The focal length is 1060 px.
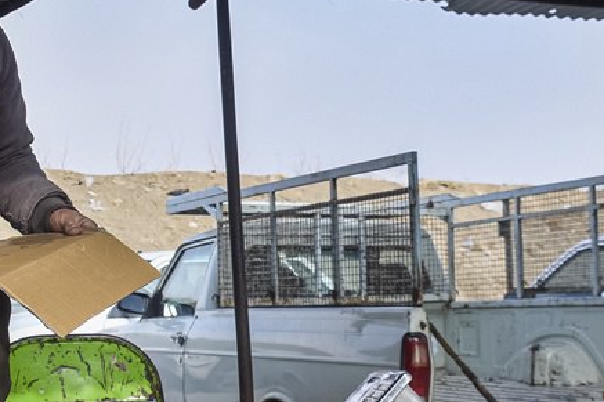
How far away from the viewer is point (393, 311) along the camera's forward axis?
232 inches

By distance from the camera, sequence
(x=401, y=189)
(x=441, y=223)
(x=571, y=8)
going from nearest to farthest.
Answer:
(x=401, y=189)
(x=571, y=8)
(x=441, y=223)

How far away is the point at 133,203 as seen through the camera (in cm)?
4435

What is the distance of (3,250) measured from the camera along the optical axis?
8.12ft

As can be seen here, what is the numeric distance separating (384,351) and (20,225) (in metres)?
3.03

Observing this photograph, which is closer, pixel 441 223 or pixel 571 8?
pixel 571 8

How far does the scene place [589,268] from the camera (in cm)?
846

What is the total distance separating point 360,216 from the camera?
711 centimetres

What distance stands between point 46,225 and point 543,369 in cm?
555

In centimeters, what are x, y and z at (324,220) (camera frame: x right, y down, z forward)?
(15, 13, 740)

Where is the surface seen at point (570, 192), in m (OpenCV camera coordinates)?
(2.10, -0.07, 8.48)

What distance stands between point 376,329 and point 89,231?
11.0 ft

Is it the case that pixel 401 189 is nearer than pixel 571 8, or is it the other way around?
pixel 401 189

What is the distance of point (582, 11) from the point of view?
25.9ft

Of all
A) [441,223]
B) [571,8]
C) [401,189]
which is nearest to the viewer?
[401,189]

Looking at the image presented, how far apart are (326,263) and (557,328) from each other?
192 cm

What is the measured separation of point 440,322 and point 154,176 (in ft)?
132

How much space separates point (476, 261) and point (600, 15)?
9.18ft

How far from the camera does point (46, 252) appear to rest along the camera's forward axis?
92.3 inches

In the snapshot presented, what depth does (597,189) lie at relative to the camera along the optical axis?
8.09 metres

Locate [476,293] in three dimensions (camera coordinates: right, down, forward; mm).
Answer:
(1732, 919, 10764)

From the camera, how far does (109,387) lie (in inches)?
150
